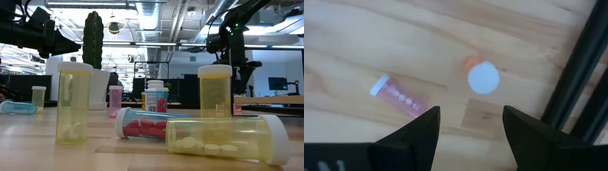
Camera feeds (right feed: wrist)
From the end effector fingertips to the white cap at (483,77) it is 34 millimeters.
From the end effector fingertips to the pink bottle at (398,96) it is 121 millimeters.
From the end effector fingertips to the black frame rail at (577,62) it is 154 millimeters.
